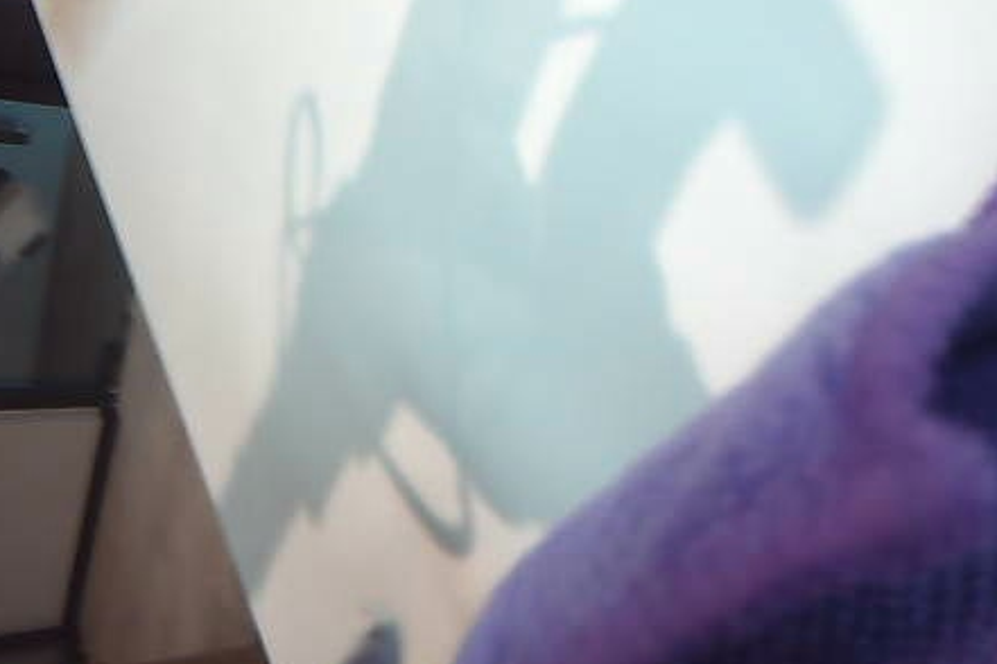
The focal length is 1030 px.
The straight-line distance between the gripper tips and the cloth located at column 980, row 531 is 6.3 centimeters.
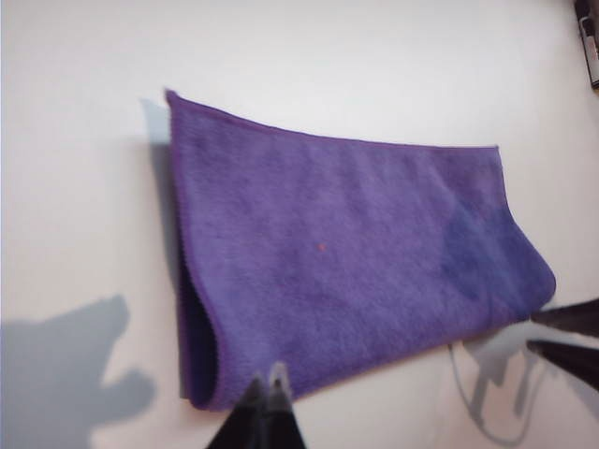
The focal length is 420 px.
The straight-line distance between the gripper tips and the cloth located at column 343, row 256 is 17.1 centimeters.
